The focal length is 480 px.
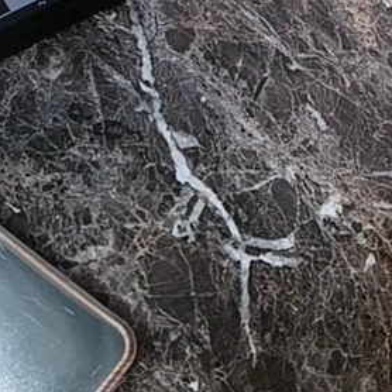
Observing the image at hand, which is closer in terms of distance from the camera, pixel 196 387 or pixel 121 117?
pixel 196 387

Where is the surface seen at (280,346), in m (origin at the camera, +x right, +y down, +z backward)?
(0.037, 0.063, -0.197)

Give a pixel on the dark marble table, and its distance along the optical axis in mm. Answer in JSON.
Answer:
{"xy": [246, 147], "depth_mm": 226}

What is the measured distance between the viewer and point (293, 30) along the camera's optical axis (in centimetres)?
25.3

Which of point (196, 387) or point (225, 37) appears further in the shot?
point (225, 37)

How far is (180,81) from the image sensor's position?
0.23 metres

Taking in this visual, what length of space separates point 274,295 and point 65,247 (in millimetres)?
92

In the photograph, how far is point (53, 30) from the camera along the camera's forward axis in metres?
0.23

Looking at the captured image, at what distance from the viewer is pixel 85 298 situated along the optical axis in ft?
0.59

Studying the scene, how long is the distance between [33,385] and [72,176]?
94 mm

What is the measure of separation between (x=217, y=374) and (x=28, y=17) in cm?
19.1

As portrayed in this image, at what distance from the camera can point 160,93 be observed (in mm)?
231

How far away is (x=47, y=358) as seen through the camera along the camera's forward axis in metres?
0.18

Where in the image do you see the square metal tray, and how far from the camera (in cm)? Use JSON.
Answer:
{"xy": [7, 316], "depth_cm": 18.8}

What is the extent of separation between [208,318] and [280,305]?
32mm

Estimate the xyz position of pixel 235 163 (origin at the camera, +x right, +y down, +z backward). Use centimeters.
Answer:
(1.8, -1.5, -22.3)

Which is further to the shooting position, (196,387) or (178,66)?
(178,66)

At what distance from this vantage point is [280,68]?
0.799ft

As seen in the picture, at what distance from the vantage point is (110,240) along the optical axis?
20.5cm
